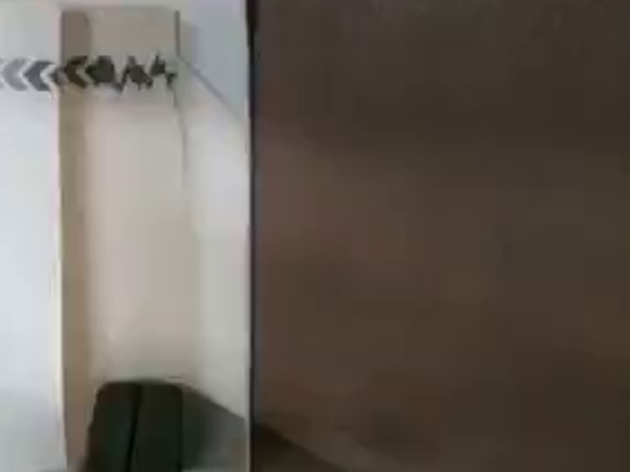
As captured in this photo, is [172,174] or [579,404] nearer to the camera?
[579,404]

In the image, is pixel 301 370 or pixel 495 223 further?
pixel 301 370

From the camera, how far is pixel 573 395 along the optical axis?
4.53 inches

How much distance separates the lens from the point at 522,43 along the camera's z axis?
0.108 metres

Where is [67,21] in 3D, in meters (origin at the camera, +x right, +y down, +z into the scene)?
(-0.039, -0.034, 0.130)

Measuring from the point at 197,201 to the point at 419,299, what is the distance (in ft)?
0.122

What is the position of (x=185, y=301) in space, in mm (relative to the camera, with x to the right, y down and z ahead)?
(-21, 10, 141)

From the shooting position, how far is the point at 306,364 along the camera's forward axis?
13.8 cm

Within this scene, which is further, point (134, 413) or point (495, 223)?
point (134, 413)

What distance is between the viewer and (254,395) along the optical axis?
0.143 metres

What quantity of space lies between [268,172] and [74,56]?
0.036 m

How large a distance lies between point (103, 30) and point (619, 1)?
74 millimetres

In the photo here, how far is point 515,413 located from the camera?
0.120m

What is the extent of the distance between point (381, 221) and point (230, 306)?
29 millimetres

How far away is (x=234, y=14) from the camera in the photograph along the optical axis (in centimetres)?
12.9

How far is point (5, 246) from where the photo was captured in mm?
144

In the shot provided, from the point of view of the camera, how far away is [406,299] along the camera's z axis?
4.96 inches

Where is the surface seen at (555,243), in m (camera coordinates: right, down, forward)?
(0.029, 0.001, 0.112)

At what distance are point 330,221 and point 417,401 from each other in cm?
2.8

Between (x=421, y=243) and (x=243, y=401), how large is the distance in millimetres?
41

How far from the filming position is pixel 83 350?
146 mm
